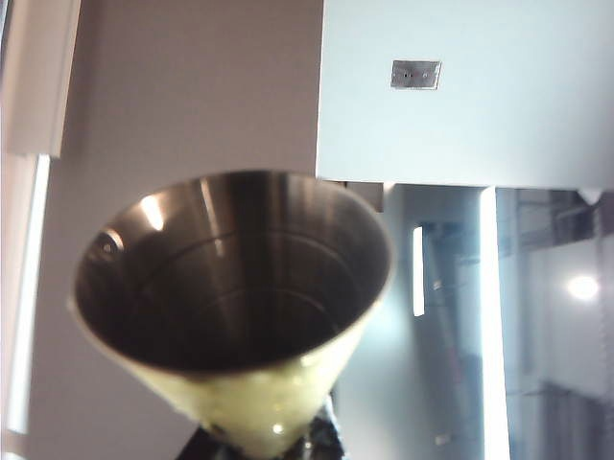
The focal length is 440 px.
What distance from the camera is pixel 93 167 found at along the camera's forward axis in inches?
19.77

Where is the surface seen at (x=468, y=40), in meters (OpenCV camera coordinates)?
(0.630, -0.759, 1.769)

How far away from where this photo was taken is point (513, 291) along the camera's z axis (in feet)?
11.078

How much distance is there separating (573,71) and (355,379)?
2777mm

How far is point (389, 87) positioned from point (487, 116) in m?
0.438

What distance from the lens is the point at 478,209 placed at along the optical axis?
3.733 meters

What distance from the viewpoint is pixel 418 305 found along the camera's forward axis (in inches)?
147.14

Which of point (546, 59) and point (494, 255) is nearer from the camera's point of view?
point (546, 59)

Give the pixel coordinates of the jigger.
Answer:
(233, 309)

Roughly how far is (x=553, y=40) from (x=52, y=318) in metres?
2.006

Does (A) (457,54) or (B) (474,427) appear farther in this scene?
(B) (474,427)

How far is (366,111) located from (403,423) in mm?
2843

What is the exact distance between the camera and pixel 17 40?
1.567 ft

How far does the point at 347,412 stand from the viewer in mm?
3666

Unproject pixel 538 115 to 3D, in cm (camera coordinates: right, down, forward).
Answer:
(96.1, -48.1, 186.4)

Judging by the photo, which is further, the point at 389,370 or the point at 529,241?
the point at 389,370

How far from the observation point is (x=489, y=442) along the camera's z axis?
349.1 centimetres

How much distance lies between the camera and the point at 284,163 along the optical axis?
1.615 feet
